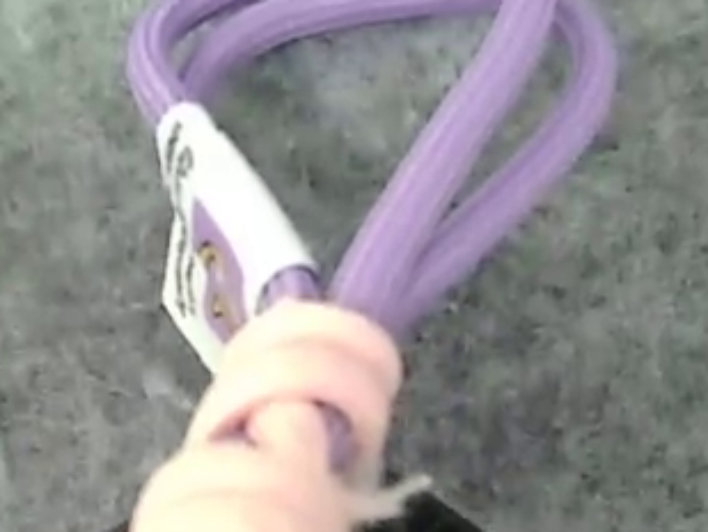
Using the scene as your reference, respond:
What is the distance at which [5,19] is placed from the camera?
146 millimetres

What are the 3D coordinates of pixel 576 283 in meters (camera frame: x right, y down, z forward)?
(0.031, 0.002, 0.144)

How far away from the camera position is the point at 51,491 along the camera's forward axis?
5.29 inches

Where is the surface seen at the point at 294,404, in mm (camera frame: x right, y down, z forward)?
(-6, 13, 100)

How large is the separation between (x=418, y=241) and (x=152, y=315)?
4.3 cm

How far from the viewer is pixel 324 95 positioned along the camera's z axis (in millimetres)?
147

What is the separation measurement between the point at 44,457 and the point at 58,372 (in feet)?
0.037

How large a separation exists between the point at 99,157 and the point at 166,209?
1.2 cm

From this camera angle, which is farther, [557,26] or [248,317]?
[557,26]

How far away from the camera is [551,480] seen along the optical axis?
0.139 metres

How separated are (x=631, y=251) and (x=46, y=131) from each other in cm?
8.3

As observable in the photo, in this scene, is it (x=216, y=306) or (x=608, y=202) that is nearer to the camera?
(x=216, y=306)

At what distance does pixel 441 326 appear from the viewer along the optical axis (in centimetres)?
14.2

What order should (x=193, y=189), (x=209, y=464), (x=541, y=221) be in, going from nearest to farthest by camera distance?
(x=209, y=464) < (x=193, y=189) < (x=541, y=221)

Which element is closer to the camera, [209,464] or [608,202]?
[209,464]

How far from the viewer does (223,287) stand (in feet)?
0.391

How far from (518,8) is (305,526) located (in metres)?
0.069

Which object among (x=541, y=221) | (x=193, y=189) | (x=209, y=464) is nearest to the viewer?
(x=209, y=464)

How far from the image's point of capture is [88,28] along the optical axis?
14.7 cm

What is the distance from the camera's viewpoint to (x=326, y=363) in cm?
10.2

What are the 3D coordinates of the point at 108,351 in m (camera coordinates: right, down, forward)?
(-0.033, 0.012, 0.138)

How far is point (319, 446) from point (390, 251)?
0.085 feet

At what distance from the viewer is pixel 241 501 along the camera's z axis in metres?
0.091
